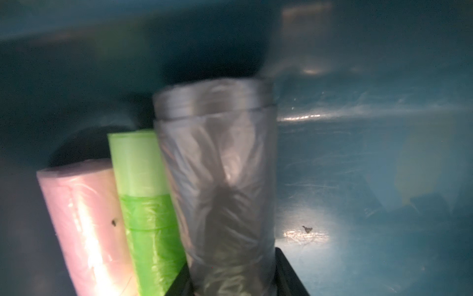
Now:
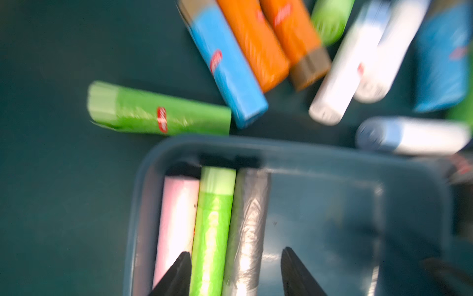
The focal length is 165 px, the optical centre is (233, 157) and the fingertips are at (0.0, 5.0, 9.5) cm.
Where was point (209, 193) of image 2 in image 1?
[130, 197]
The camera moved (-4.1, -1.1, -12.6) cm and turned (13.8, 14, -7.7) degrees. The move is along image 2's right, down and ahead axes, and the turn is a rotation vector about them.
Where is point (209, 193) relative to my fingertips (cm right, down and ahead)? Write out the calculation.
In image 1: (130, 197)
Lens distortion: small
With the camera's turn undone = (130, 197) rotated by (-13.8, -14, 7.7) degrees = (37, 235)
Parallax in x = 37 - 209 = -172 px
Pixels from centre = 37 - 233 = -196 px
Depth = (focal length * move right - pixels from centre * move ahead) / parallax = (165 * (-4.1) - (-196) * (-12.6)) / (-172) = (-676.5 - 2469.6) / (-172) = -3146.1 / (-172) = 18.3 cm
Right of the camera: about -2.7 cm
Down from the camera: about 3.7 cm
Offset = (right, down, depth) - fingertips = (-2.7, 3.7, 18.3) - (0.0, 5.0, 9.5) = (-2.7, -1.3, 8.8) cm
Between the fingers? no
